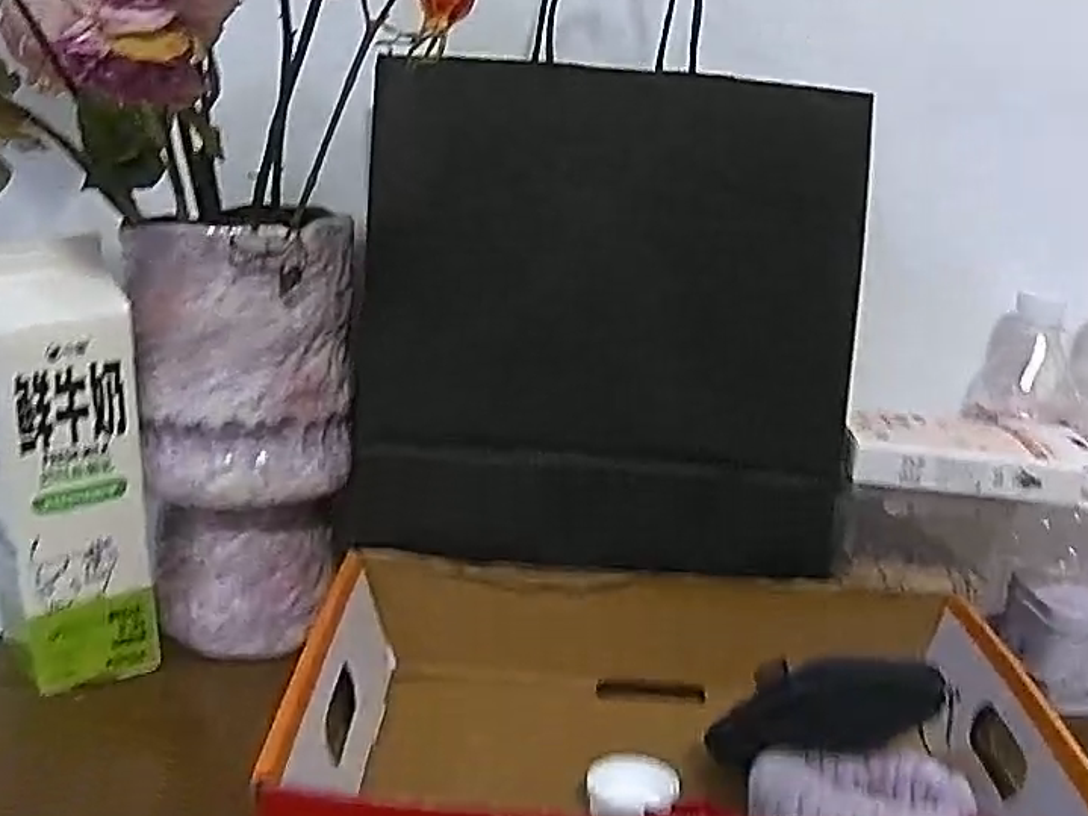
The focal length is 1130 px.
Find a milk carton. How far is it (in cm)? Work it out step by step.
Location: (70, 483)
Edges: (40, 241), (85, 685)
Size in the image = √((85 - 40)² + (685 - 241)²) = 446 px
True size ≈ 23.6 cm
Depth = focal length · true size / size in the image = 1130 · 23.6 / 446 = 59.8 cm
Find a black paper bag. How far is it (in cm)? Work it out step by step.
Location: (615, 317)
Edges: (362, 298), (855, 340)
Size in the image = √((855 - 362)² + (340 - 298)²) = 495 px
True size ≈ 25.1 cm
Depth = focal length · true size / size in the image = 1130 · 25.1 / 495 = 57.3 cm
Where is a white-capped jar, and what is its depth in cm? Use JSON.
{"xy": [630, 786], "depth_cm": 48.7}
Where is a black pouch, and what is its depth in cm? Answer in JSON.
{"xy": [826, 703], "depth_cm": 42.4}
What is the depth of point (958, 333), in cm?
63.4
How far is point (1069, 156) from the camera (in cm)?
58.3
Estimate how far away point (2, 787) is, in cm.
50.1
